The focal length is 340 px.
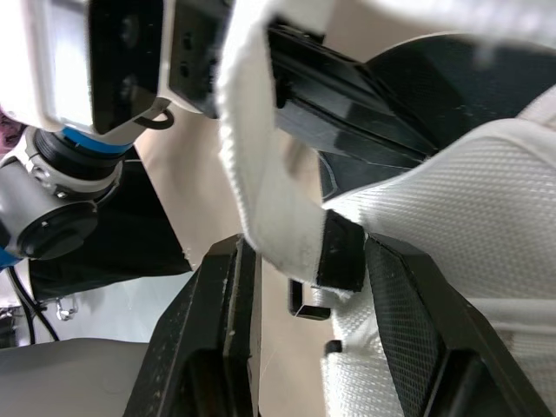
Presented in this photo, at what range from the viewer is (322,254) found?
94 millimetres

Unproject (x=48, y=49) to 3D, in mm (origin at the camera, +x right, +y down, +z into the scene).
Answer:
(-55, -39, 81)

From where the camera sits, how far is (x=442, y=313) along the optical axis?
62 millimetres

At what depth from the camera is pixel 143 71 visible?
10.4 centimetres

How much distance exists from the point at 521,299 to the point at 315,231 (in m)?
0.053

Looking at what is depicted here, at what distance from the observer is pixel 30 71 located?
8.3cm

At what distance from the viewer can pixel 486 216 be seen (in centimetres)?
8.7

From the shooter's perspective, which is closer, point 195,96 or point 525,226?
point 525,226

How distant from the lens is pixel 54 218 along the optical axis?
9.52 inches

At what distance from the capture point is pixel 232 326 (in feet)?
0.199

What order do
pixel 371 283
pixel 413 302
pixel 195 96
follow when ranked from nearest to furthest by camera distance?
pixel 413 302 → pixel 371 283 → pixel 195 96

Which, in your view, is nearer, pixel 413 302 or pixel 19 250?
pixel 413 302

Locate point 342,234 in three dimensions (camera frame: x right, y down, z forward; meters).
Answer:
(0.018, 0.007, 0.097)

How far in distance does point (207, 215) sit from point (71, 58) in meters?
0.220

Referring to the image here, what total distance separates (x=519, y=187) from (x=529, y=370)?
1.65 inches

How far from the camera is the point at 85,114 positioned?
88 mm

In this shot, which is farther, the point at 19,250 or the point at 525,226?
the point at 19,250

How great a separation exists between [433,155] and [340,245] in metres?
0.045

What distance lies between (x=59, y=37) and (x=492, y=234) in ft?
0.381

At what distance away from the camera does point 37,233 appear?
24.1 cm

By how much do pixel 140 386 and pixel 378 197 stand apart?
8.3cm

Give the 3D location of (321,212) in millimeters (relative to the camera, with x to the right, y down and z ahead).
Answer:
(12, 1, 98)

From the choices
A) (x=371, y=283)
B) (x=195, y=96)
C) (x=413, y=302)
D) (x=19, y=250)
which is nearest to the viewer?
(x=413, y=302)
